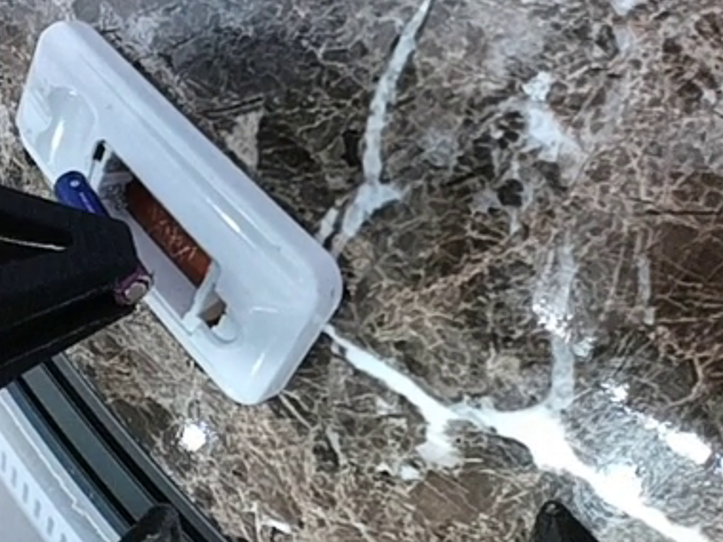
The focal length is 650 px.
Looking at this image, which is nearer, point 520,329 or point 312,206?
point 520,329

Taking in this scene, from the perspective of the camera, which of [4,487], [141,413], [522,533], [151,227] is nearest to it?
[522,533]

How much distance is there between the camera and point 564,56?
4.70 inches

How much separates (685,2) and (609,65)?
0.020 metres

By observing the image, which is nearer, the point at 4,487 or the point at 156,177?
the point at 156,177

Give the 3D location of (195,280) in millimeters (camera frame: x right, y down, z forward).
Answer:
(-42, 3, 162)

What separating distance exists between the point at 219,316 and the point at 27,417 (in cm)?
17.4

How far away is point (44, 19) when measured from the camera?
8.13 inches

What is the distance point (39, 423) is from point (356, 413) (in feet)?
0.586

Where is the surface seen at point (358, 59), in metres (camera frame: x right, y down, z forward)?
(-0.001, -0.048, 0.144)

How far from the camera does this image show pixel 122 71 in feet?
0.569

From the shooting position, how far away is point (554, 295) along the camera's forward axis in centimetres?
13.2

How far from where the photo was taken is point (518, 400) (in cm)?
14.2

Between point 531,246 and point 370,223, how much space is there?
0.039 meters

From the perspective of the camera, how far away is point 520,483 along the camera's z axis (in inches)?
5.75

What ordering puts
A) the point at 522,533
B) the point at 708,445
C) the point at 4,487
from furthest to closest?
the point at 4,487 > the point at 522,533 > the point at 708,445

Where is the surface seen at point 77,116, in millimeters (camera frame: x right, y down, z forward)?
(-86, -45, 179)

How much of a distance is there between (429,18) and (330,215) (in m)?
0.053

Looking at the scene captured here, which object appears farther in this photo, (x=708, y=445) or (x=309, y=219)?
(x=309, y=219)

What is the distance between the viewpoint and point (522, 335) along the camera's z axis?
0.138m

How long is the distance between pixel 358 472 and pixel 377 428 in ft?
0.053

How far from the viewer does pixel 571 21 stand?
0.383 ft

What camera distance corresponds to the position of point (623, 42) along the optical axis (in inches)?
4.44
